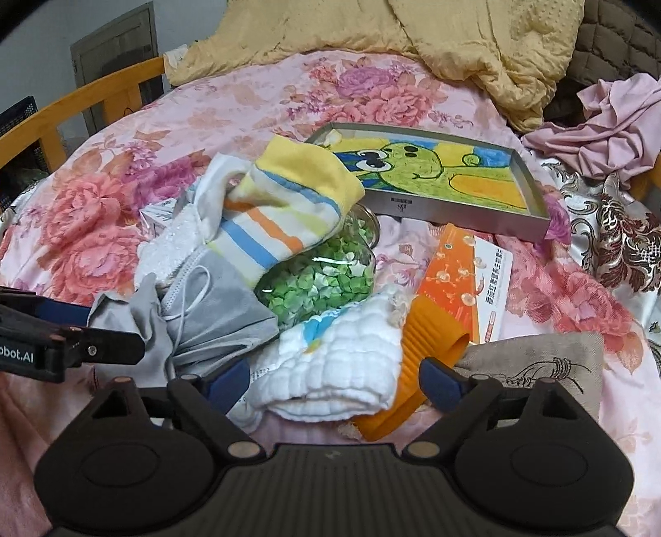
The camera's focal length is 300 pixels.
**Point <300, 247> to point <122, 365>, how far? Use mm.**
Roughly 154mm.

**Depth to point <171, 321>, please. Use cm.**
It's about 18.6cm away.

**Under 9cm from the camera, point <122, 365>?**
No.

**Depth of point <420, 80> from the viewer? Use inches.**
It's 22.9in away.

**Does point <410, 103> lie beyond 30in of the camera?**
No.

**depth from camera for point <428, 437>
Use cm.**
6.0cm, roughly.

